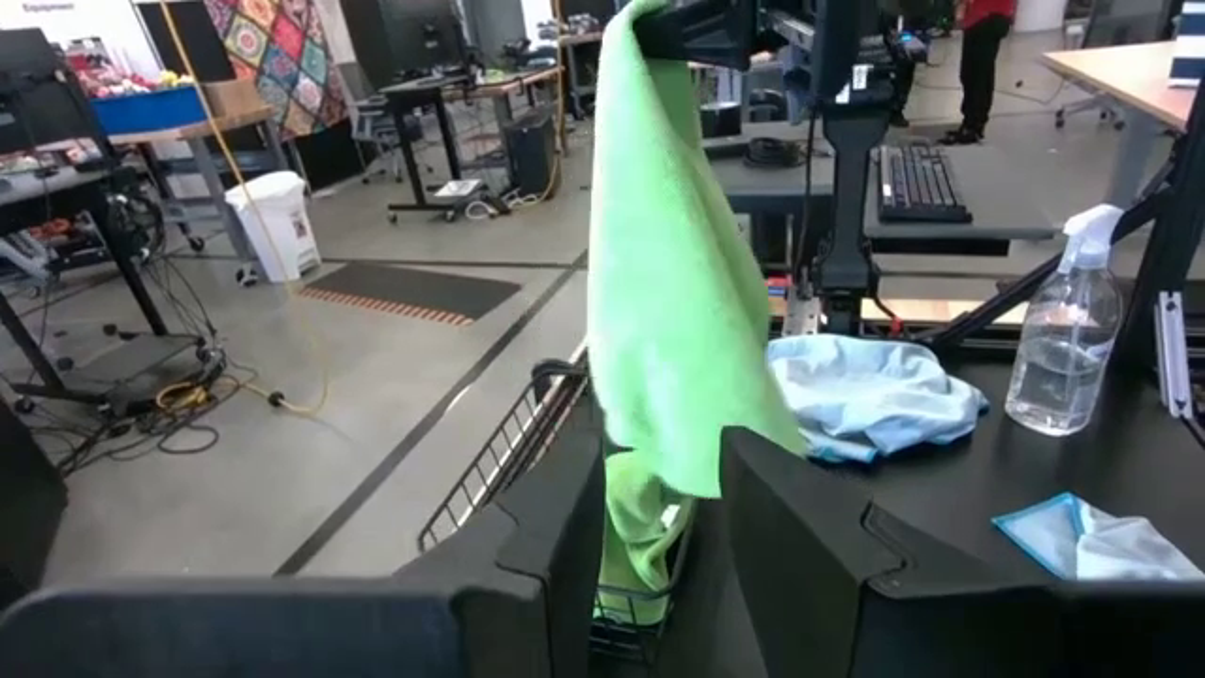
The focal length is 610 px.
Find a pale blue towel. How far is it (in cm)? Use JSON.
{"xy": [876, 402], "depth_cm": 72.5}
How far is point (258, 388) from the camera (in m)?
2.819
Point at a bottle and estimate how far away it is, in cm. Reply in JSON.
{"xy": [1074, 319], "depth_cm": 63.6}
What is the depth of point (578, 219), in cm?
440.4
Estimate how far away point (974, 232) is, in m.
1.073
